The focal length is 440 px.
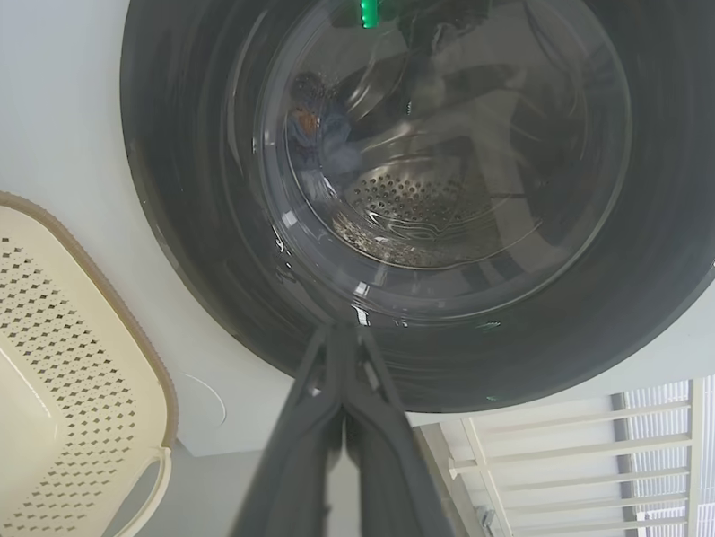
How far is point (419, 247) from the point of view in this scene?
1.404 ft

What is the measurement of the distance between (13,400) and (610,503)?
226.5cm

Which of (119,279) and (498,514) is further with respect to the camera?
(498,514)

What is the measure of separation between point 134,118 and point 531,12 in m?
0.308

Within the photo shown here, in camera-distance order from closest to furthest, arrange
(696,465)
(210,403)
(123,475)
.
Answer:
(123,475) < (210,403) < (696,465)

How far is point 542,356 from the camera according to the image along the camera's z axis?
15.93 inches

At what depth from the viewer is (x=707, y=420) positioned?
156.9 centimetres

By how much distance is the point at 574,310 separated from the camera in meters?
0.387

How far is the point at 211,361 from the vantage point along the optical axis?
1.655ft

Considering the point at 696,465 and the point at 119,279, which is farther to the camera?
the point at 696,465

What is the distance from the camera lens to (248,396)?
0.527 m

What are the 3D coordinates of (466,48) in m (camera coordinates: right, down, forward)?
(0.084, -0.169, 0.340)

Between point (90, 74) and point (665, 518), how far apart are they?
2.578m

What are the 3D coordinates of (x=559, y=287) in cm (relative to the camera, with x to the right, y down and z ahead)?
(18.1, 1.8, 38.8)

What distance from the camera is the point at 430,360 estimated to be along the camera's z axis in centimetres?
42.7

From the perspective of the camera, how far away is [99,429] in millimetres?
460

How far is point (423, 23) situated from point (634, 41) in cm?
14.7
